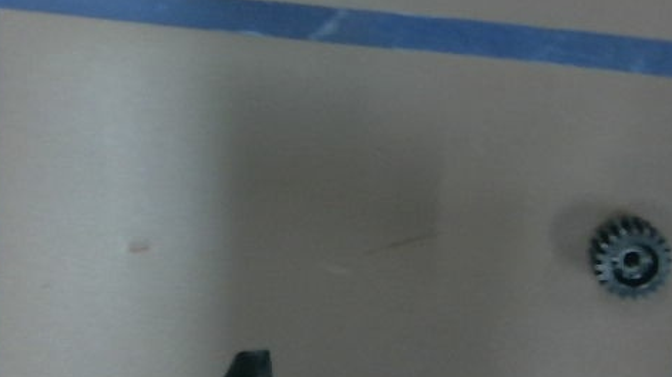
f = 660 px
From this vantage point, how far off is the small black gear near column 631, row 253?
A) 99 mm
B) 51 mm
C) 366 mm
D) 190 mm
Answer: D
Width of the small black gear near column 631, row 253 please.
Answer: 22 mm
